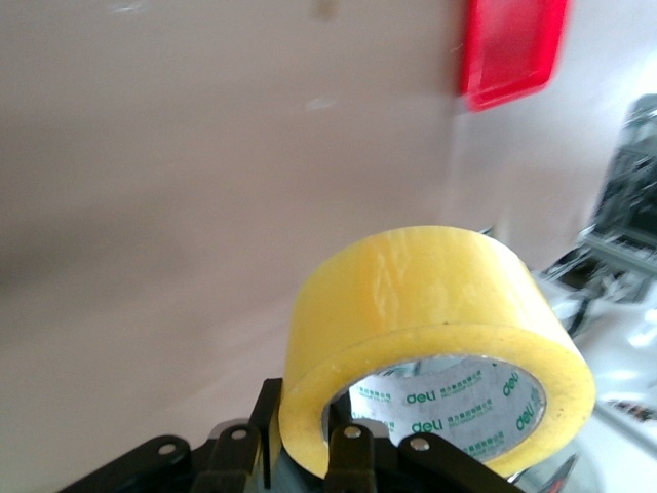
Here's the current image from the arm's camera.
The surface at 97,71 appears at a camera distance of 39 cm.
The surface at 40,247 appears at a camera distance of 42 cm.
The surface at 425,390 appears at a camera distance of 20 cm.
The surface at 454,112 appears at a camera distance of 72 cm.
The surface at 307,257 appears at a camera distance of 66 cm.
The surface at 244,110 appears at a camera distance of 49 cm.
